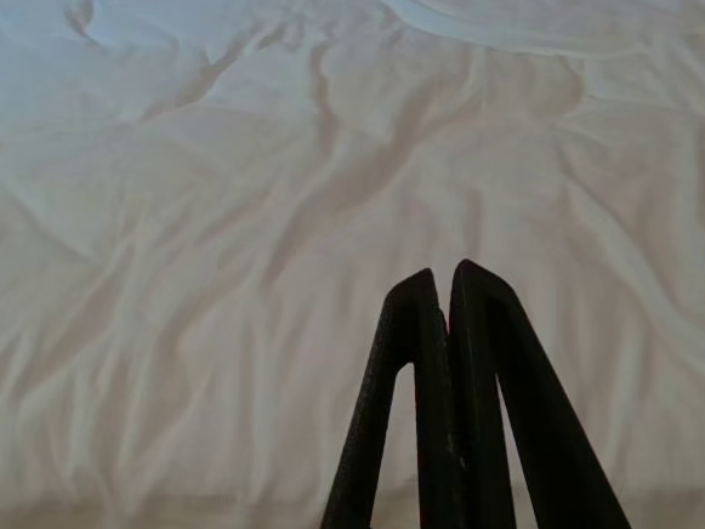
sensor-to-spot at pixel <11, 53> distance: 27.8 inches
depth to the spot at pixel <603, 421>: 14.7 inches
depth order the spot at pixel <561, 6> vs the spot at pixel <459, 129> - farther: The spot at pixel <561, 6>
farther from lens, the spot at pixel <646, 168> or the spot at pixel <169, 476>: The spot at pixel <646, 168>
